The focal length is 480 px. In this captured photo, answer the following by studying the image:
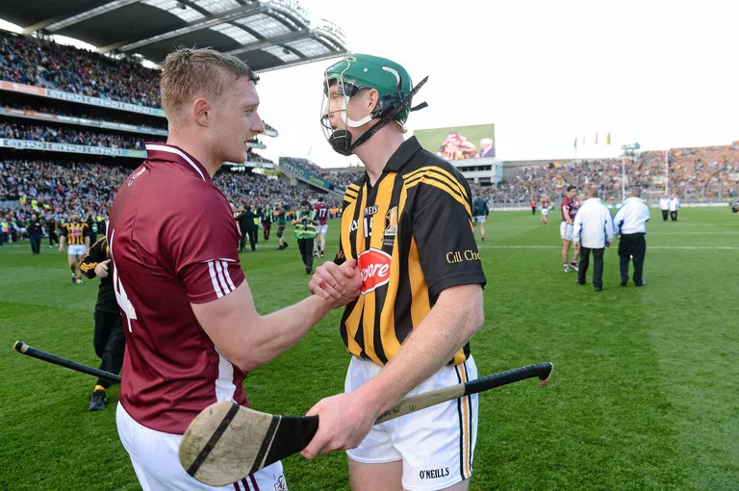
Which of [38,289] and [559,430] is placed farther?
[38,289]

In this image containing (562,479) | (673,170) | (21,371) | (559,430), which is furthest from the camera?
(673,170)

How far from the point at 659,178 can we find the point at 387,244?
7763 cm

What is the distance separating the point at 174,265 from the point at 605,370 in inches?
222

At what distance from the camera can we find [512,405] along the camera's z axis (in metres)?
4.93

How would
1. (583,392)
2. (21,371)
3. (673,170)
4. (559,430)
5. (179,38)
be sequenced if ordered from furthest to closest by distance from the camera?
(673,170), (179,38), (21,371), (583,392), (559,430)

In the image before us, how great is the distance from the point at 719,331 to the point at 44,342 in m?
10.7

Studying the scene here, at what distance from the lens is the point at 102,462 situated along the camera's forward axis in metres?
4.17

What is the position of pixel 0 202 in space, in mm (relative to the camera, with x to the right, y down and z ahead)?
(-26236, -3044, 33844)

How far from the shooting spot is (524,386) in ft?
17.7

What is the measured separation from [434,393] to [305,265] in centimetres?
1312

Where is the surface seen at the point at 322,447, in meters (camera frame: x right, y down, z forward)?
(-0.13, 0.57, 1.34)

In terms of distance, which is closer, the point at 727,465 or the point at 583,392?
the point at 727,465

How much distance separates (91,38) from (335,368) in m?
52.5

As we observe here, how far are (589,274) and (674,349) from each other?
6149mm

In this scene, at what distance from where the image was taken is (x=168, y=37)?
42969 mm

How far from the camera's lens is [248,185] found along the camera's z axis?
5659 centimetres

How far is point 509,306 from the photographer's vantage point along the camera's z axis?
9.23 meters

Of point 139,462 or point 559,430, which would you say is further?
point 559,430

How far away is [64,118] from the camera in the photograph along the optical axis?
43531mm

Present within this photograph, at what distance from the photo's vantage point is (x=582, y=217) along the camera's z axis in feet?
35.4

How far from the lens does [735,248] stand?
16266 mm

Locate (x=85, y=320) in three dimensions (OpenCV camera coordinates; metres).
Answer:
(-5.60, 1.47, 9.38)
